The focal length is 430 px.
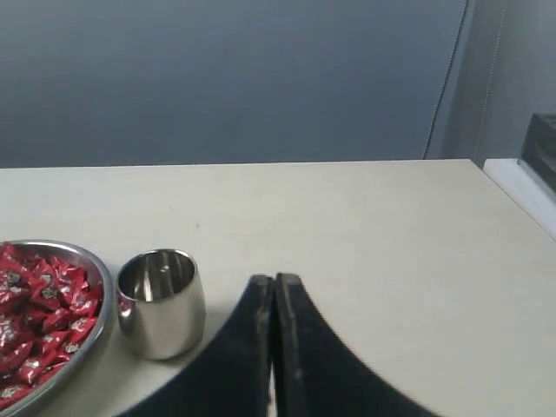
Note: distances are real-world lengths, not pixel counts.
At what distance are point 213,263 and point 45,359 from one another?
0.186m

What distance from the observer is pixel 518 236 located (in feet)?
1.760

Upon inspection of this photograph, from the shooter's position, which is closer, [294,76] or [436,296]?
[436,296]

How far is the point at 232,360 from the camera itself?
0.245 feet

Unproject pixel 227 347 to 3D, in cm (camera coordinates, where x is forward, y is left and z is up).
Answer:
(7.9, 0.9, -2.9)

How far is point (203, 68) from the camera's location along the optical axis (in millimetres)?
854

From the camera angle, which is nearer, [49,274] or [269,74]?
[49,274]

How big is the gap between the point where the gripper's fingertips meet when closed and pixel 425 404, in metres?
0.291

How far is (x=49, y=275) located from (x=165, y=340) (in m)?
0.169

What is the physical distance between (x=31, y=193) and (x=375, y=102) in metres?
0.663

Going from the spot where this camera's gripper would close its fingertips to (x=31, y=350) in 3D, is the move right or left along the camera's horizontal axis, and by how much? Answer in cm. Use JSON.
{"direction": "left", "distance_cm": 21.0}

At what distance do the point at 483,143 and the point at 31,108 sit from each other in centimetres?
92.2

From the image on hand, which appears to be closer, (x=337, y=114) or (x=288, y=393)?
(x=288, y=393)

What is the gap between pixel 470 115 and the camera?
91.9 centimetres

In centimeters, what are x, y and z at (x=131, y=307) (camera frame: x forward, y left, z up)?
(34.3, 11.6, -9.3)

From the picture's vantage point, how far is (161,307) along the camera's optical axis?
343 millimetres

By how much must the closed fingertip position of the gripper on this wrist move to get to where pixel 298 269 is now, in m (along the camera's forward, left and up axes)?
(0.361, -0.025, -0.057)

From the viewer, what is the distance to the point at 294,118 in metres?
0.920

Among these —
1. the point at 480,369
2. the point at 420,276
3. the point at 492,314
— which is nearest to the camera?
the point at 480,369

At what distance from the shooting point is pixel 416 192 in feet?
2.057

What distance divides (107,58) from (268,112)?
0.331m

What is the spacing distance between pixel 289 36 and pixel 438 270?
0.550 m

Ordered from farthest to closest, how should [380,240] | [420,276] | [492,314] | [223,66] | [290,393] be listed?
[223,66], [380,240], [420,276], [492,314], [290,393]

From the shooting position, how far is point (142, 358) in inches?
15.04

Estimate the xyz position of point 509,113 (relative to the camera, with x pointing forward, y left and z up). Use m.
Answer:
(0.814, -0.438, 0.146)

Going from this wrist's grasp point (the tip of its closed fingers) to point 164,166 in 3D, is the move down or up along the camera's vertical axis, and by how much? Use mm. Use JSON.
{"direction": "up", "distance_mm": 71}

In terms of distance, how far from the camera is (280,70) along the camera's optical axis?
86.8 centimetres
